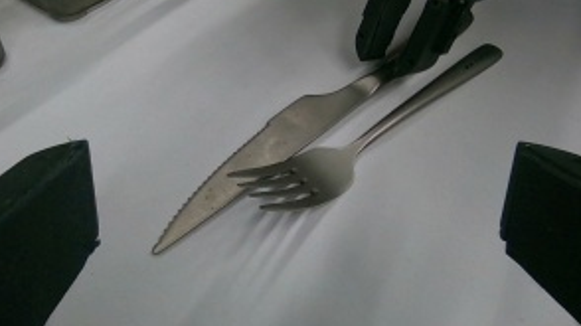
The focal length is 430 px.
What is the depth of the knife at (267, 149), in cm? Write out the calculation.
Physical size ~ 1.5 cm
Opposite edges: (256, 134), (277, 161)
Size in pixels = sqrt((277 - 256)**2 + (161 - 134)**2) = 34 px
Distance from the camera = focal length * physical size / size in pixels = 430 * 1.5 / 34 = 19.0 cm
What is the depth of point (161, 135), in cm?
17.9
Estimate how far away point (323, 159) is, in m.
0.179
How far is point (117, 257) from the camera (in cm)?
14.3
